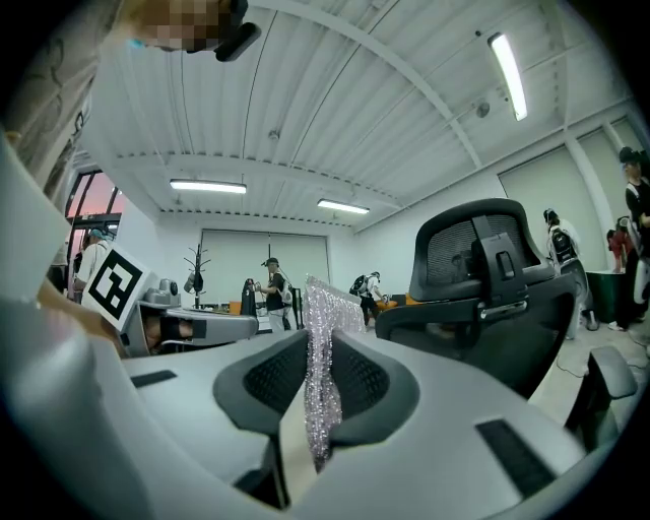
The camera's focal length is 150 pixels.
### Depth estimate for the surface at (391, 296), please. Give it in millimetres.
3678 millimetres

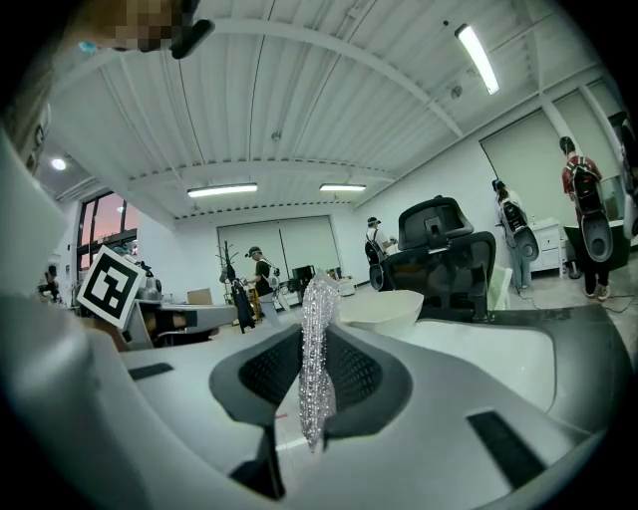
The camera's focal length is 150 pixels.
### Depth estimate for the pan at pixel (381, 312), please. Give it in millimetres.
594 millimetres

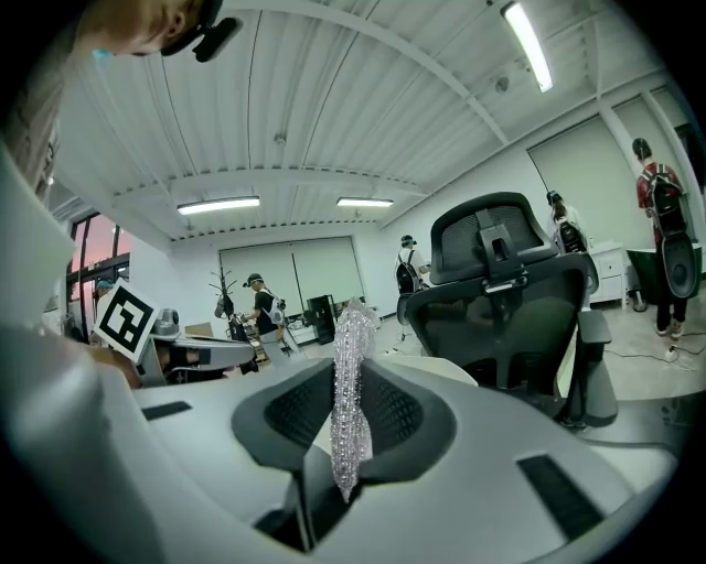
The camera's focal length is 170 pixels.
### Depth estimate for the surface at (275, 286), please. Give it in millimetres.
3710 millimetres

